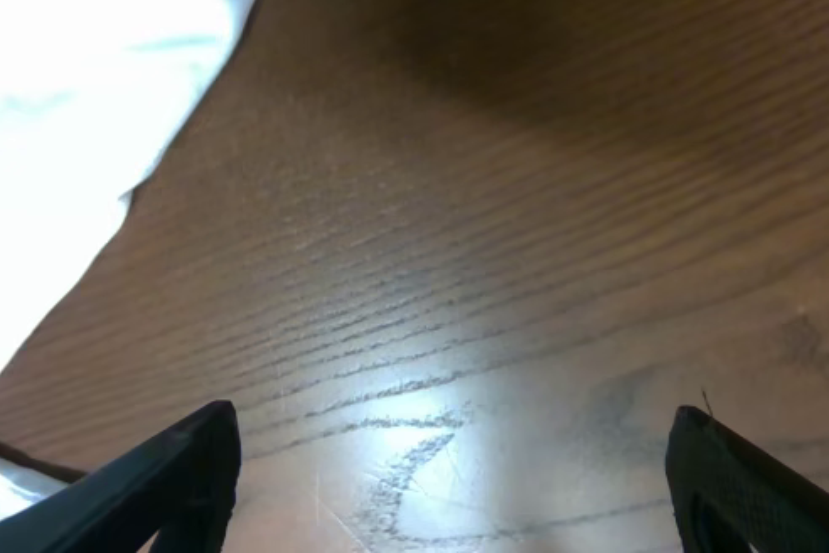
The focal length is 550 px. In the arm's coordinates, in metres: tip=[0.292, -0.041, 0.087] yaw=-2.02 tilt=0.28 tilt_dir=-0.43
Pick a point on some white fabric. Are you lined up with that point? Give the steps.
White fabric: at (78, 36)
Where the gripper would land: (456, 304)
Offset right in the image: about -0.125 m
Offset up in the image: about 0.091 m
Image right, in the arm's axes = (cos(yaw), sin(yaw)) = (cos(-2.02), sin(-2.02)) = (-0.434, -0.901)
Image up, in the arm's axes = (-sin(yaw), cos(yaw)) = (0.901, -0.434)
Move = offset right * image right + offset up * image up = -0.125 * (-0.434, -0.901) + 0.091 * (0.901, -0.434) = (0.136, 0.073) m
New position = tip + move = (0.292, -0.041) + (0.136, 0.073) = (0.428, 0.032) m
Length of the move = sqrt(0.136^2 + 0.073^2) = 0.154 m
Lined up (within 0.02 m)? 0.154 >= 0.02, so no
